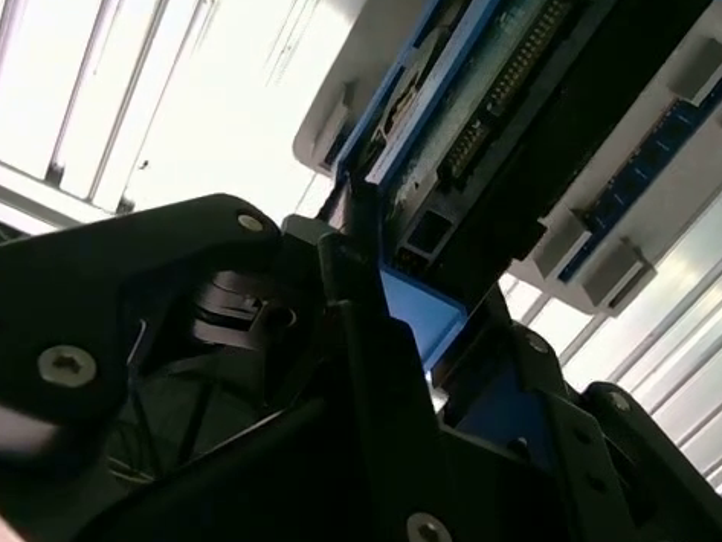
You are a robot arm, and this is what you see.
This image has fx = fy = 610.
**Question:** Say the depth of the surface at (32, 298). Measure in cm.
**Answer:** 7 centimetres

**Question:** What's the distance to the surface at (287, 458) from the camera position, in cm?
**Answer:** 7 centimetres

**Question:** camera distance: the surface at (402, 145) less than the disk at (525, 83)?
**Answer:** no

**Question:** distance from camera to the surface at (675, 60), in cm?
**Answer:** 29 centimetres

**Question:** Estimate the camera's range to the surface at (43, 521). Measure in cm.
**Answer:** 6 centimetres

